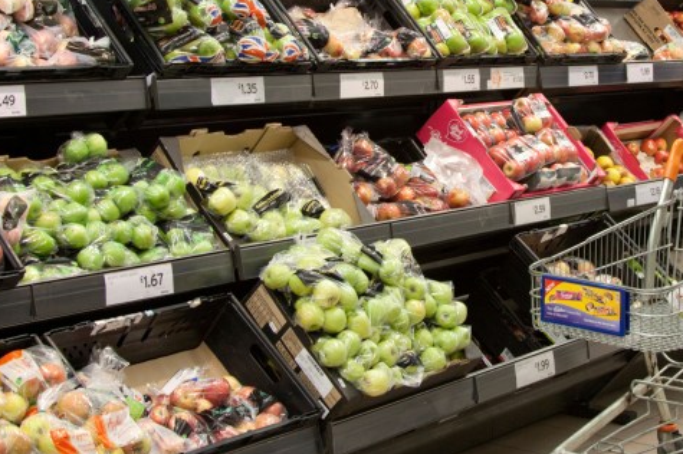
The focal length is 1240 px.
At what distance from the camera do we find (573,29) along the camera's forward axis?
476 centimetres

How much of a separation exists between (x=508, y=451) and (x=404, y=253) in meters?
1.18

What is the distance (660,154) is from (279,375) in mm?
2711

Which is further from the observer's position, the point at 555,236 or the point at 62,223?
the point at 555,236

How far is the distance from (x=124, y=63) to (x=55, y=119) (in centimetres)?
38

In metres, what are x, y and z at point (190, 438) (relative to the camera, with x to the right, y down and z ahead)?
(-0.35, 0.49, 3.00)

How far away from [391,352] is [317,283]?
0.29 m

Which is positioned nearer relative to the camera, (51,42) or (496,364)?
(51,42)

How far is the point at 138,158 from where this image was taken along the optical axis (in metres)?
3.44

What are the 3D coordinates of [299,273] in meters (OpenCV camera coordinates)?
(-0.11, 0.12, 3.26)

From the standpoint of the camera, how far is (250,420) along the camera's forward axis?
315cm

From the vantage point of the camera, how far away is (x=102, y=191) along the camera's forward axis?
10.5 ft

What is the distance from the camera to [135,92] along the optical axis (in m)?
3.19

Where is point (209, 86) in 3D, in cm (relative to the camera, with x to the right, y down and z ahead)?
(-35, -37, 334)

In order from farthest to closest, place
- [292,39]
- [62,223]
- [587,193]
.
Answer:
[587,193]
[292,39]
[62,223]

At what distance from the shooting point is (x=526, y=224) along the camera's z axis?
4.18 meters

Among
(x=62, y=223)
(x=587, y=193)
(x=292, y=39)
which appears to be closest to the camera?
(x=62, y=223)

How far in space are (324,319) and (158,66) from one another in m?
0.78

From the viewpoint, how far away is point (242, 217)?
3.36 m

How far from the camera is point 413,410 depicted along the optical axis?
3396 millimetres

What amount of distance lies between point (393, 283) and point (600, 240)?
1449 mm

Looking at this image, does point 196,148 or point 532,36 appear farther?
point 532,36

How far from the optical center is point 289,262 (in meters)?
3.29
